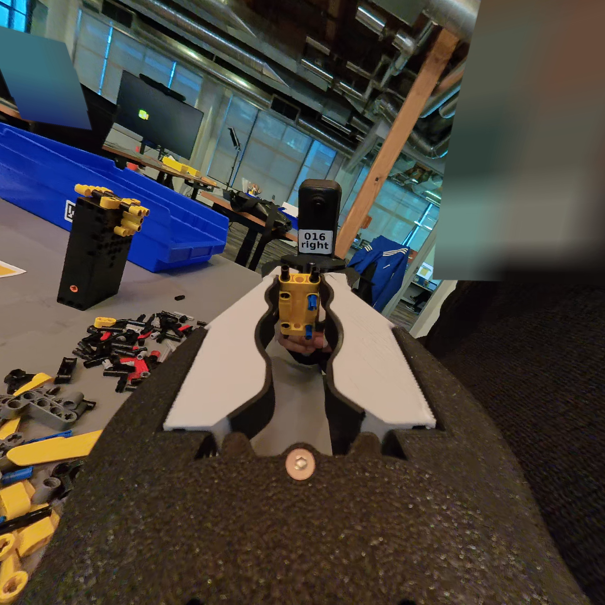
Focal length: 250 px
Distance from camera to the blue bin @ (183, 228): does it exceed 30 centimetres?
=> Yes.
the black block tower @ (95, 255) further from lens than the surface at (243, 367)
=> Yes.
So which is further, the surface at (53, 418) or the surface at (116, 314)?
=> surface at (116, 314)
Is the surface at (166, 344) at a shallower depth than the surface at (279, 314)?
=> No.
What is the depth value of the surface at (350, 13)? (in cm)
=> 298.5
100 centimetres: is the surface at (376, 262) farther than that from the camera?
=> Yes.
